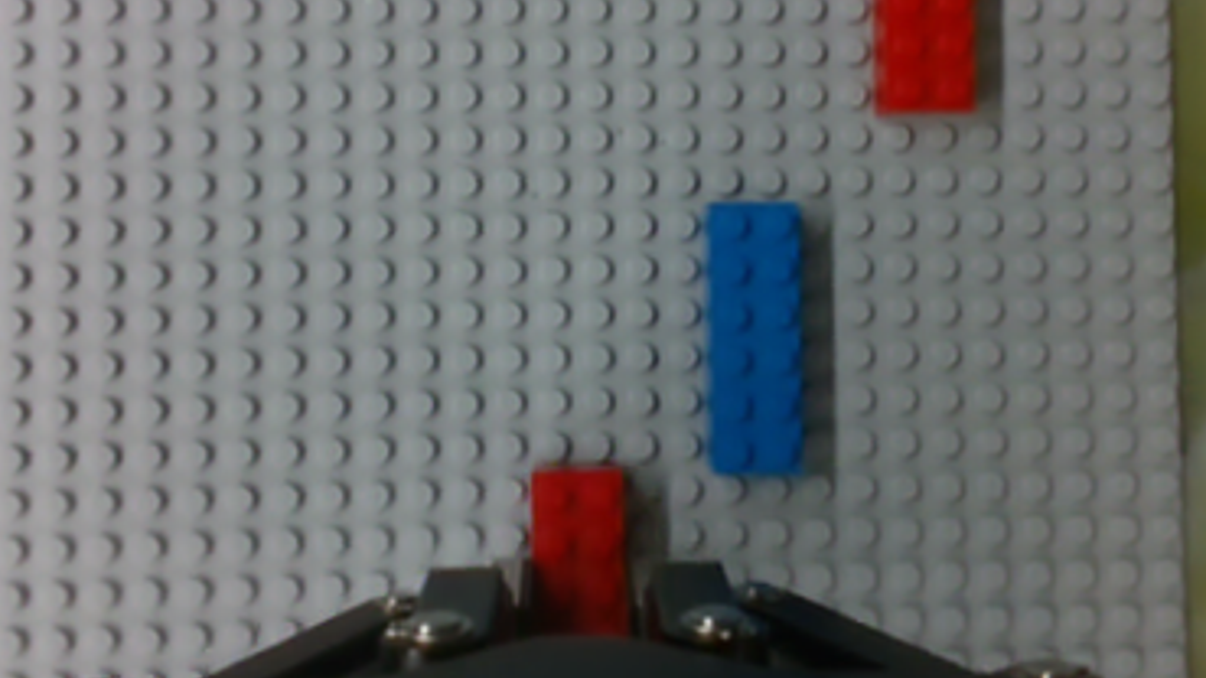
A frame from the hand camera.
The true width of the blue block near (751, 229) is 1.6 cm.
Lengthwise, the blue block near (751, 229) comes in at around 4.7 cm.
